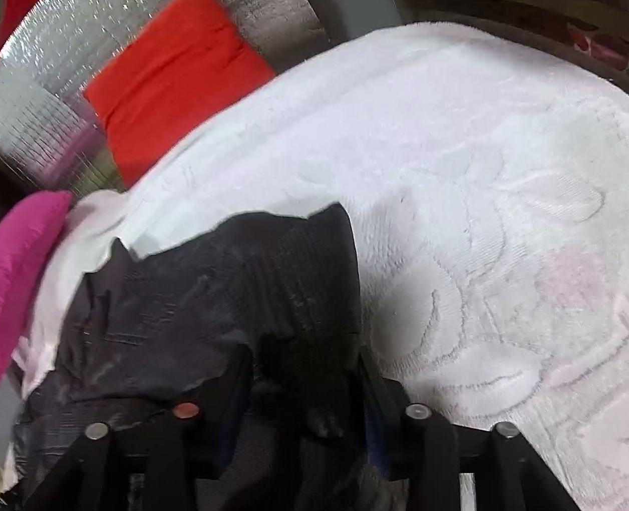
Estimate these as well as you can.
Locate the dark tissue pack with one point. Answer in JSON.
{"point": null}
